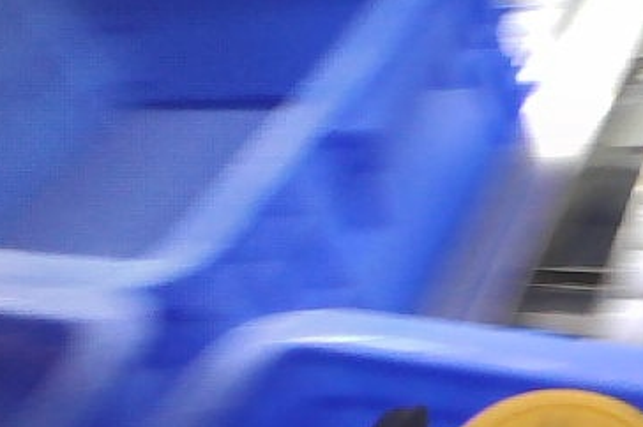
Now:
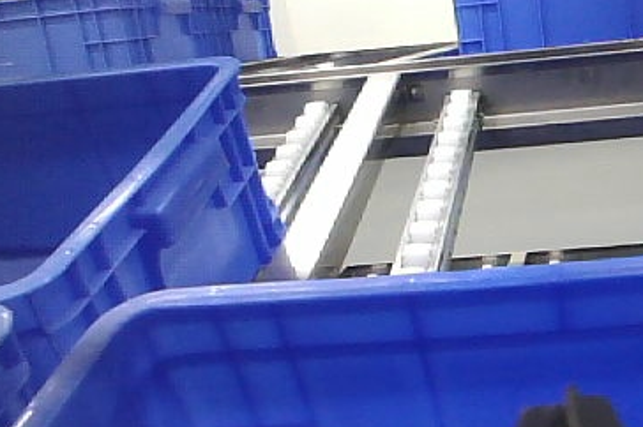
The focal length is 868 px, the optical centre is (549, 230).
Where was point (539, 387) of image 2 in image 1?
out of view
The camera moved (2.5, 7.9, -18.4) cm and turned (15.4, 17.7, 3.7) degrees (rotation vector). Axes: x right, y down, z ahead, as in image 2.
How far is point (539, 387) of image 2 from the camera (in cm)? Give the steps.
Same point in image 1: out of view, so can't triangulate
Depth by eye ≈ 43.0 cm
